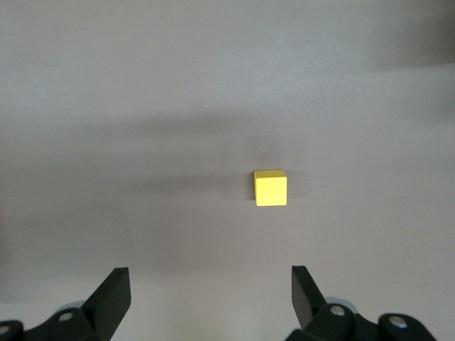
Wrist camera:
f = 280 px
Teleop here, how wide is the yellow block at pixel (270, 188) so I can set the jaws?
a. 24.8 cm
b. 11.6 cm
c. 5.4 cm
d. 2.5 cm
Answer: c
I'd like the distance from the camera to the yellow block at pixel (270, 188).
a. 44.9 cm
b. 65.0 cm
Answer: a
